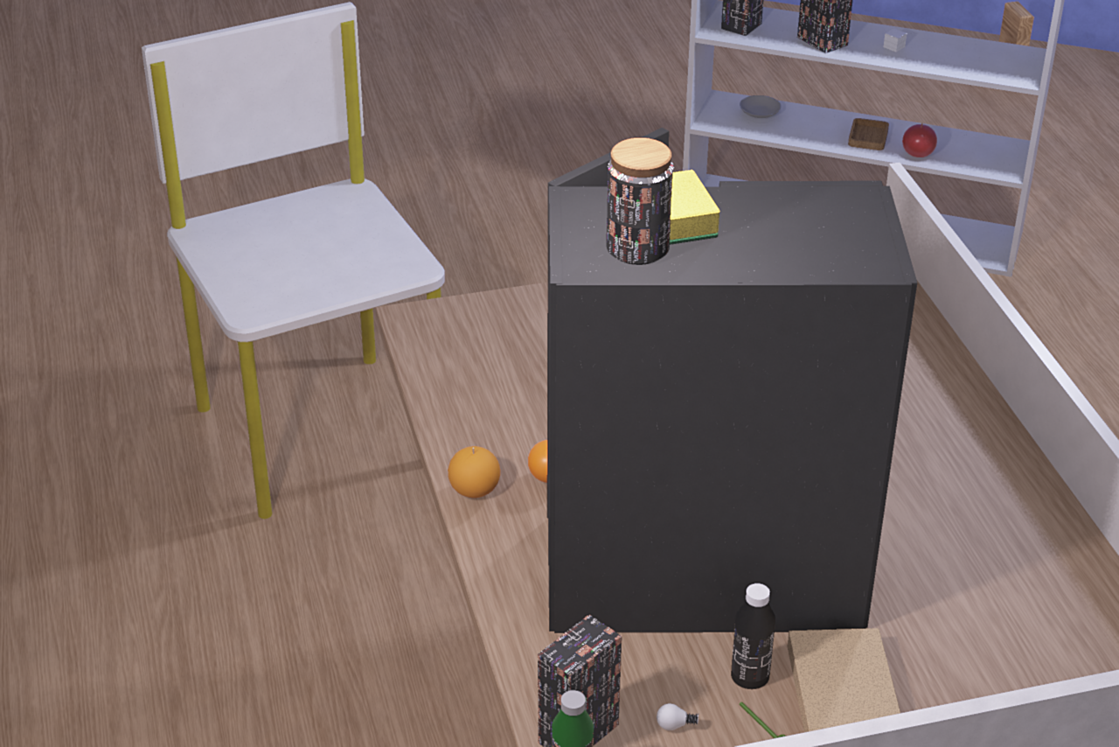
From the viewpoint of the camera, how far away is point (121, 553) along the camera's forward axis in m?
3.68

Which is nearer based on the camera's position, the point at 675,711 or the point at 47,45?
the point at 675,711

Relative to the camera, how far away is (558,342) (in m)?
2.36

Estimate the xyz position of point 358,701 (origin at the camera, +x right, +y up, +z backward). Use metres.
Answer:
(-0.356, -0.582, -3.375)

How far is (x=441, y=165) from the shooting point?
4845 mm

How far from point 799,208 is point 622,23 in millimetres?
3139

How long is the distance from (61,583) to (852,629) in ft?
5.48

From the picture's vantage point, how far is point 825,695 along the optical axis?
2.53m

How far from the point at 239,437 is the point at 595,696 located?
170.2cm

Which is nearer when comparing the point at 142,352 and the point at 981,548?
the point at 981,548

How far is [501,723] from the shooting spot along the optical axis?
3335 millimetres

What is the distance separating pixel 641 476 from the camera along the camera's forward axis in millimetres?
2494

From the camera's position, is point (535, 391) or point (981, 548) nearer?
point (981, 548)

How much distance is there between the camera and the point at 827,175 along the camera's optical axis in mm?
4819

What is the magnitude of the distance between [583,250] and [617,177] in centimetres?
12.9

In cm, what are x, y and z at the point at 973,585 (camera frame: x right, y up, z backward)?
(59.8, -30.6, -274.8)

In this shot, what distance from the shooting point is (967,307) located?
318.4cm
